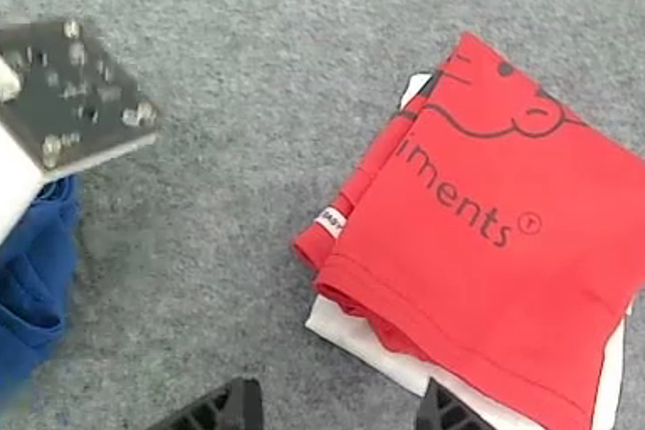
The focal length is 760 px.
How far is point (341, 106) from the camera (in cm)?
40.5
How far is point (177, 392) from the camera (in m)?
0.323
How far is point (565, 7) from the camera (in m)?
0.488
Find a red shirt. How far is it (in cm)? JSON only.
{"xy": [501, 235], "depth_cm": 37.0}
